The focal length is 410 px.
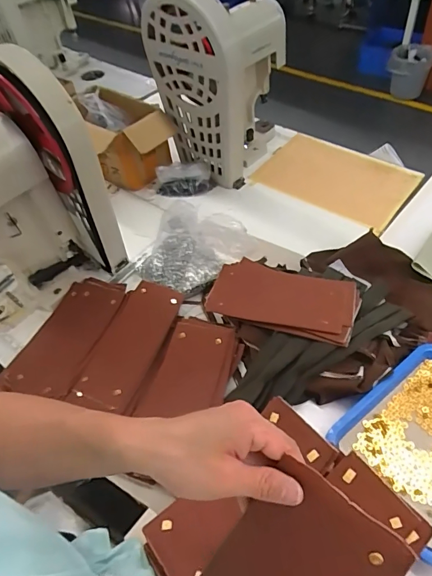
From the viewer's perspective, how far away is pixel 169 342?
797 mm

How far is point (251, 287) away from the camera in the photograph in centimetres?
78.6

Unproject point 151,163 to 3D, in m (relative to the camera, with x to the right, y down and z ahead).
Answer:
(-0.167, -0.324, 1.057)

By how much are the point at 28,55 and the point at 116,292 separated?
1.423 feet

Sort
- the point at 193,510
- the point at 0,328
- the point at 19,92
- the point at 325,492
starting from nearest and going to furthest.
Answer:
the point at 325,492, the point at 193,510, the point at 19,92, the point at 0,328

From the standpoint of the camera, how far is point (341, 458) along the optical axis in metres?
0.546

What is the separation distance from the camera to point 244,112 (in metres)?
1.022

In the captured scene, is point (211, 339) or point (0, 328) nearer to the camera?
point (211, 339)

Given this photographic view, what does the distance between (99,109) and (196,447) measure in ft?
3.035

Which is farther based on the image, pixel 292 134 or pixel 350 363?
pixel 292 134

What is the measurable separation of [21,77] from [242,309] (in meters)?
0.516

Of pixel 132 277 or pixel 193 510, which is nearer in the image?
pixel 193 510

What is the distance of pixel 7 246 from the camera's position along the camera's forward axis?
808mm

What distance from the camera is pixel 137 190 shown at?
110.4 cm

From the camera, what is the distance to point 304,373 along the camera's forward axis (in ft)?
2.288

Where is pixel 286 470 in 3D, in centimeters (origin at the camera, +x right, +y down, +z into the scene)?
(5.6, 14.2, 32.6)

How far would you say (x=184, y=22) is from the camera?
2.623 feet

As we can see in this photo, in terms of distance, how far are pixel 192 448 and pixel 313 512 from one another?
0.351ft

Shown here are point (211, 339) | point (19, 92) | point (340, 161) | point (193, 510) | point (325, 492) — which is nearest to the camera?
point (325, 492)

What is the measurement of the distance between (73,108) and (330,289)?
1.800ft

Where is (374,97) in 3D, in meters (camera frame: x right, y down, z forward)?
(0.891, -1.071, 2.180)

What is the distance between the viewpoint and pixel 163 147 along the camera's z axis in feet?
3.408

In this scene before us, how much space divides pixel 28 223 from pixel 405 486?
2.600ft
